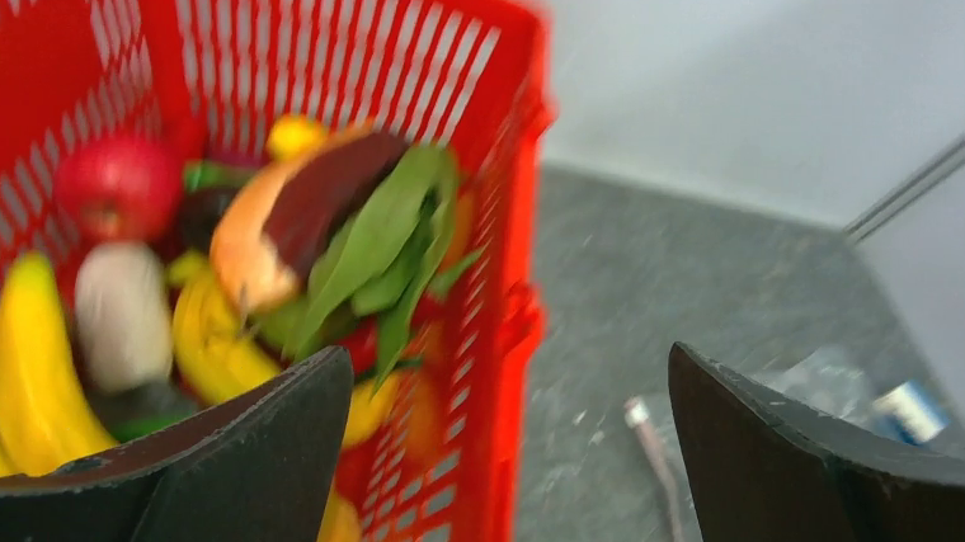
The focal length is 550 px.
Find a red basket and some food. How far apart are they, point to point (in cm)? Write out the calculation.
Red basket: pixel (100, 59), depth ~ 39.5 cm
Food: pixel (119, 177), depth ~ 36.6 cm
Difference across the image ~ 9.9 cm
Depth difference = 39.5 - 36.6 = 2.9 cm
Straight-line distance = sqrt(difference across the image**2 + depth difference**2) = sqrt(9.9**2 + 2.9**2) = 10.3 cm
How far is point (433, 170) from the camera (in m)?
0.376
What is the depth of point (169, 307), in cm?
39.7
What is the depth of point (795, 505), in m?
0.082
